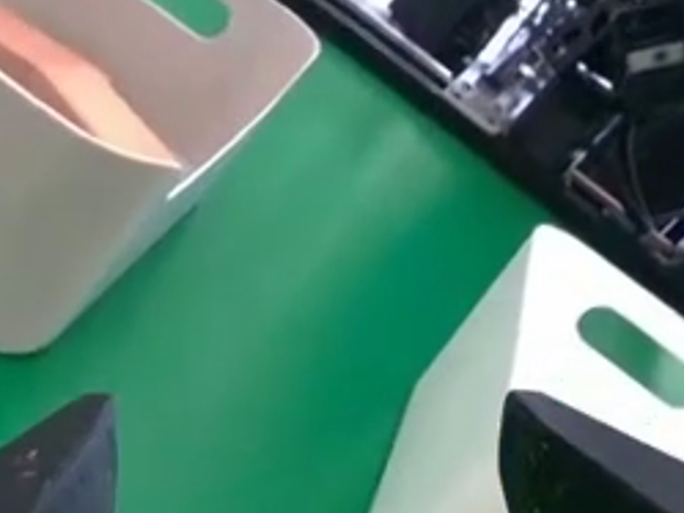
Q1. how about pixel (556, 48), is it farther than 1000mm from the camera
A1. No

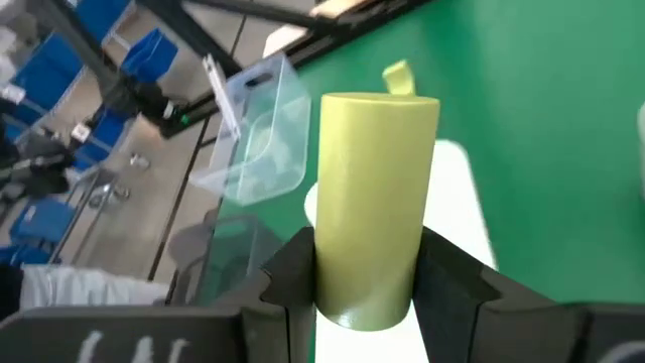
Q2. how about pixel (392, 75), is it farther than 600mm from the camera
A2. No

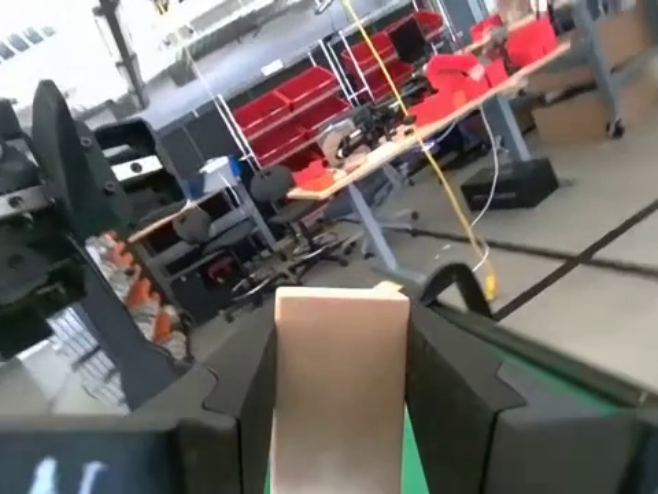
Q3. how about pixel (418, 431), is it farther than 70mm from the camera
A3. Yes

